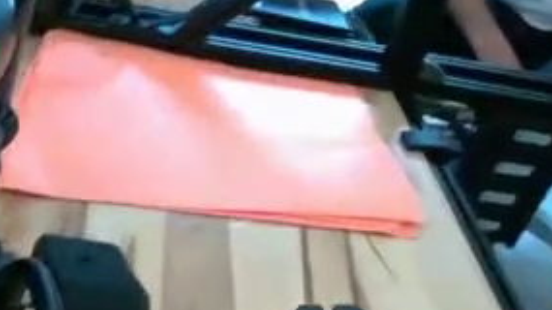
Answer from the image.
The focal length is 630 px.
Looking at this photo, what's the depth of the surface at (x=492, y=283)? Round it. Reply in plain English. The surface at (x=492, y=283) appears at a camera distance of 43 centimeters.
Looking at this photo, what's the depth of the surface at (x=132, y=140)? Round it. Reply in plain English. The surface at (x=132, y=140) appears at a camera distance of 49 centimeters.
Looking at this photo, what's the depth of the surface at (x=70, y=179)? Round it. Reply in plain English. The surface at (x=70, y=179) appears at a camera distance of 43 centimeters.
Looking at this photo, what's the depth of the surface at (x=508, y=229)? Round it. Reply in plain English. The surface at (x=508, y=229) appears at a camera distance of 76 centimeters.
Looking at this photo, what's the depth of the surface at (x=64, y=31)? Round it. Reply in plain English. The surface at (x=64, y=31) appears at a camera distance of 61 centimeters.
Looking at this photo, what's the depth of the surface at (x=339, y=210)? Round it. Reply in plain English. The surface at (x=339, y=210) appears at a camera distance of 47 centimeters.
